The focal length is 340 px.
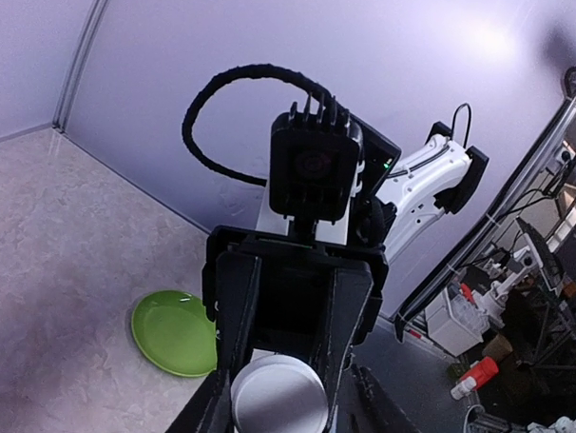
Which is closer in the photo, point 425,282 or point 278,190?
point 278,190

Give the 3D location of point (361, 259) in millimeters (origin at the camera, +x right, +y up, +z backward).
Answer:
(41, -24, -182)

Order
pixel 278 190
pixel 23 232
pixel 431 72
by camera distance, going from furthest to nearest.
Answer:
pixel 431 72 > pixel 23 232 > pixel 278 190

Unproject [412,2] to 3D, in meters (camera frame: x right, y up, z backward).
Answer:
(0.242, 0.412, -0.527)

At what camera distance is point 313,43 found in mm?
595

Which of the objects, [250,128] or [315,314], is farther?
[250,128]

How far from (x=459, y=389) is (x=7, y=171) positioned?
3.539ft

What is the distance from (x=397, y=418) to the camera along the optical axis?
0.208ft

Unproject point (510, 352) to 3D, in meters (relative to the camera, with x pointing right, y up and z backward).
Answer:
(2.216, -1.348, -2.640)

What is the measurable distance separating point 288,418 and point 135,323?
402mm

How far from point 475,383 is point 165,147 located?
915 mm

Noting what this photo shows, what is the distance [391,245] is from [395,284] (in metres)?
0.320

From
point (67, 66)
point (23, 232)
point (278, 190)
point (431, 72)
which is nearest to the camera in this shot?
point (278, 190)

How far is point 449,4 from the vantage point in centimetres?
51.3

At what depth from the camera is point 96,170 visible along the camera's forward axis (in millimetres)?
649

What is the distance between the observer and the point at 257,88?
0.651 metres

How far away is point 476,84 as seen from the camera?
0.566 metres

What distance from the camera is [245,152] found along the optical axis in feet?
2.324

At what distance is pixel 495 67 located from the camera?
54.3 cm

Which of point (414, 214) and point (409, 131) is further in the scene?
point (409, 131)

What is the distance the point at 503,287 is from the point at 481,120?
878 millimetres

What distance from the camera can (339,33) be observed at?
1.900 feet

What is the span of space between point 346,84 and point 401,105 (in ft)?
0.382
